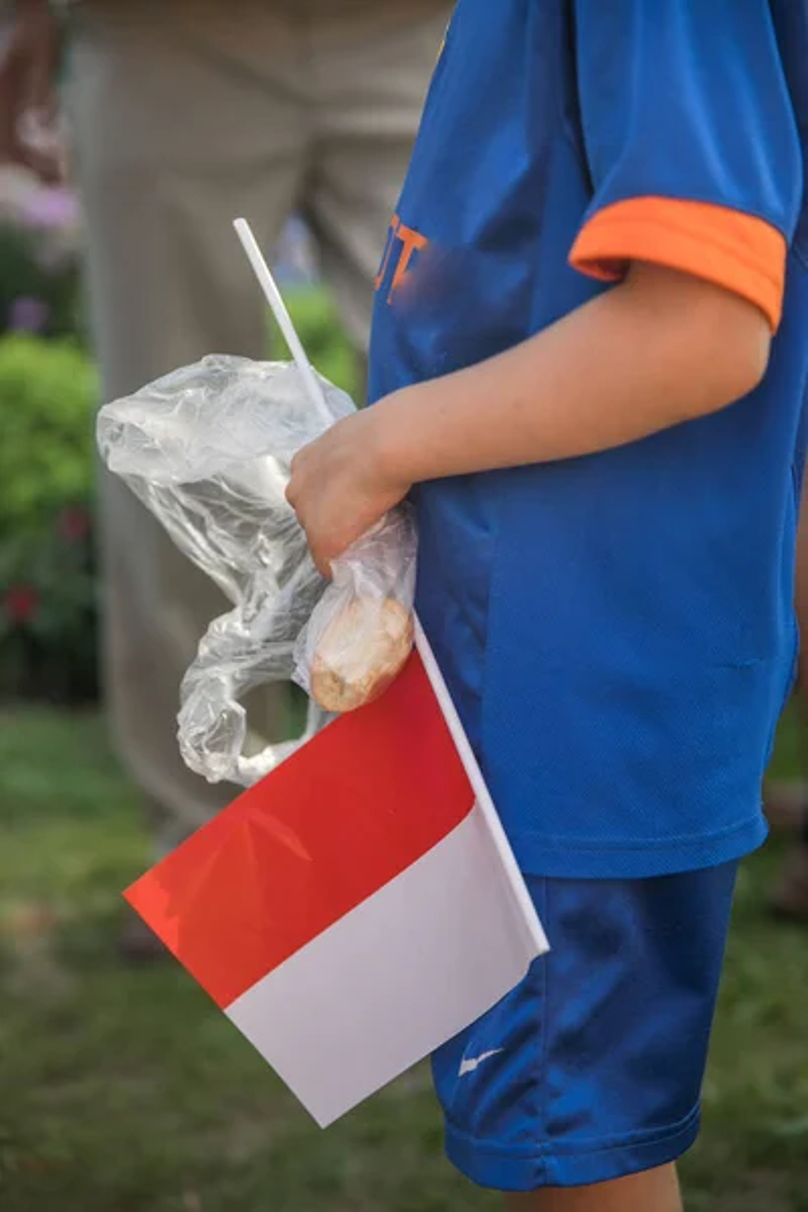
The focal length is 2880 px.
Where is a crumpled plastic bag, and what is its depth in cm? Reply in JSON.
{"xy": [259, 554], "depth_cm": 147.4}
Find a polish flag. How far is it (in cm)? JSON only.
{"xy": [354, 897], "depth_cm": 138.8}
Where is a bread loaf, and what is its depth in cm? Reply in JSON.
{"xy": [360, 653], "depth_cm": 134.4}
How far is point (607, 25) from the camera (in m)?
1.254
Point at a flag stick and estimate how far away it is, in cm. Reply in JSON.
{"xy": [421, 637], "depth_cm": 136.3}
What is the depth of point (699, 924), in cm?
140.6
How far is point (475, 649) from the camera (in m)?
1.371
